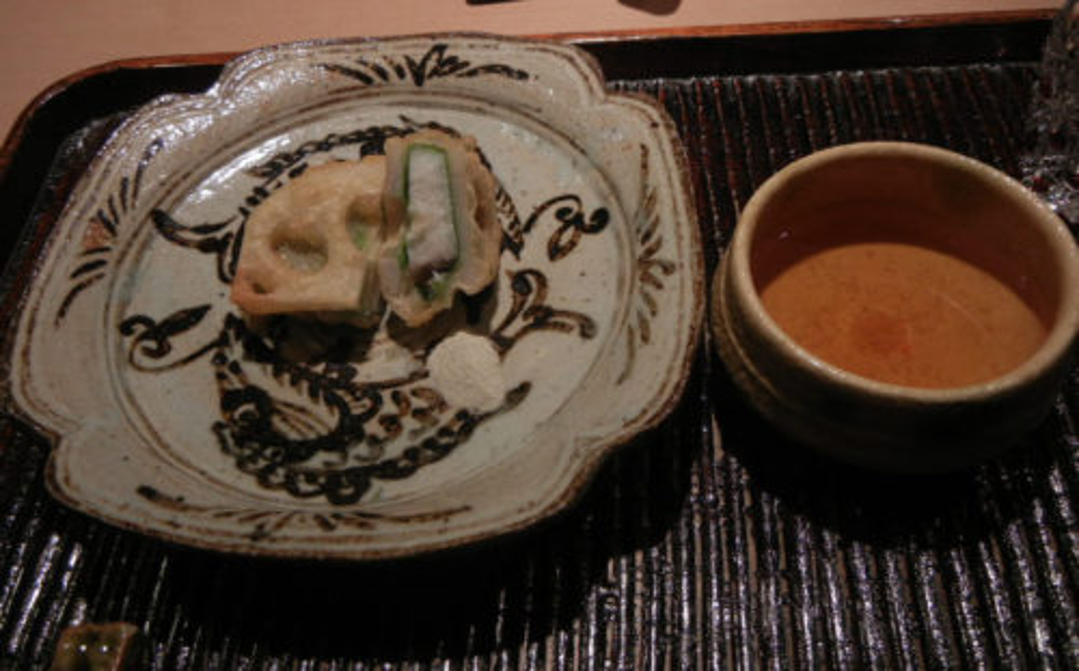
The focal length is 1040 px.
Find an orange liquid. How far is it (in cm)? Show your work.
Pixel: (903, 313)
Edges: (758, 288), (1043, 339)
Apparent size = sqrt((1043 - 758)**2 + (339 - 288)**2) = 290 px
Physical size ~ 7.2 cm
Distance = focal length * physical size / apparent size = 1040 * 7.2 / 290 = 25.8 cm
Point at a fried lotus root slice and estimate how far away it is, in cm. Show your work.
Pixel: (436, 225)
Edges: (426, 322), (441, 132)
Apparent size = sqrt((441 - 426)**2 + (322 - 132)**2) = 191 px
Physical size ~ 5.4 cm
Distance = focal length * physical size / apparent size = 1040 * 5.4 / 191 = 29.4 cm
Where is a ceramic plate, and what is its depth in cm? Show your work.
Pixel: (361, 391)
Edges: (18, 398), (691, 223)
Apparent size = sqrt((691 - 18)**2 + (398 - 223)**2) = 695 px
Physical size ~ 18.8 cm
Distance = focal length * physical size / apparent size = 1040 * 18.8 / 695 = 28.1 cm
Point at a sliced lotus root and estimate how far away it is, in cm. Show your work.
Pixel: (316, 247)
Edges: (268, 313), (378, 156)
Apparent size = sqrt((378 - 268)**2 + (313 - 156)**2) = 192 px
Physical size ~ 5.5 cm
Distance = focal length * physical size / apparent size = 1040 * 5.5 / 192 = 29.8 cm
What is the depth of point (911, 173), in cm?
26.4
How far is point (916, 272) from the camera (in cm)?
26.7
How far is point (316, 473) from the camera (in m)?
0.261
